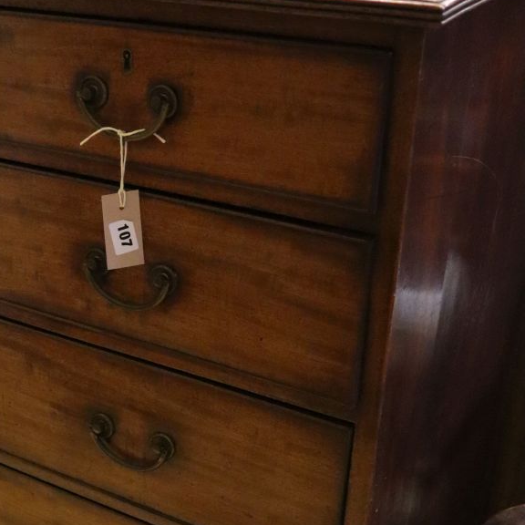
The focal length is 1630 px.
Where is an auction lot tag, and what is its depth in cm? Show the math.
Pixel: (122, 230)
Opposite edges: (118, 192), (125, 268)
Size in pixels = √((125 - 118)² + (268 - 192)²) = 76 px
Real size ≈ 7.4 cm
Depth = focal length × real size / size in pixels = 1630 × 7.4 / 76 = 158.7 cm
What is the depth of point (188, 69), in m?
1.48
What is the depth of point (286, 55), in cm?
142.6
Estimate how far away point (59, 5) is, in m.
1.54
